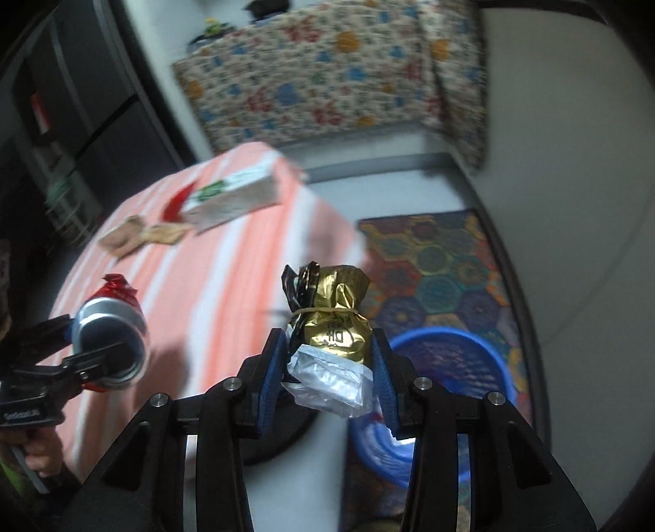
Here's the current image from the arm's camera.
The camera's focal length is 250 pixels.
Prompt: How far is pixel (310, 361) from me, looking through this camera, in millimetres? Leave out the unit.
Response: 103

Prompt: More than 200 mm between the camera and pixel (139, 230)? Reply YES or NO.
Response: YES

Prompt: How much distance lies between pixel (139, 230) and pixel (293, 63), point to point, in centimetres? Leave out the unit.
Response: 78.9

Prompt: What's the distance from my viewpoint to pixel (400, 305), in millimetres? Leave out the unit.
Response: 678

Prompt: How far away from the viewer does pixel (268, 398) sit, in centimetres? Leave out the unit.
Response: 7.9

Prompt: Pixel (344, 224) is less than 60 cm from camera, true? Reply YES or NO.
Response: YES

